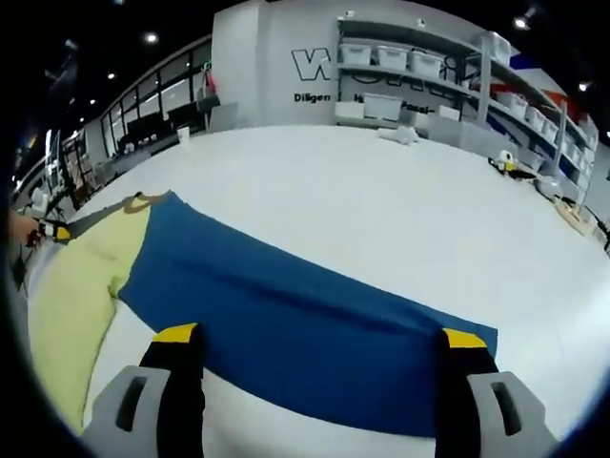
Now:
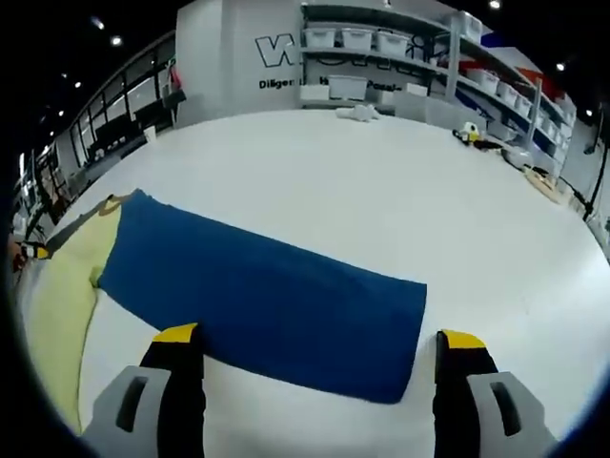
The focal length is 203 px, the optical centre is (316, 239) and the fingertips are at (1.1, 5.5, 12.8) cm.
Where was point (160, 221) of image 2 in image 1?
[190, 228]
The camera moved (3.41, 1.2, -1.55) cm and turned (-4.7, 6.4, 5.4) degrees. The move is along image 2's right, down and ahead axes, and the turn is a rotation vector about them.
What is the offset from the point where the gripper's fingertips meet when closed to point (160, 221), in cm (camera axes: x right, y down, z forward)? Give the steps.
In image 1: (190, 228)
Lens distortion: too large to triangulate
Depth by eye ≈ 19.2 cm
Right of the camera ≈ -19.0 cm
Down from the camera ≈ -2.1 cm
Offset = (right, down, depth) − fingertips = (-19.0, -2.1, 19.2) − (1.1, 5.5, 12.8) = (-20.1, -7.6, 6.4) cm
Between the fingers? no
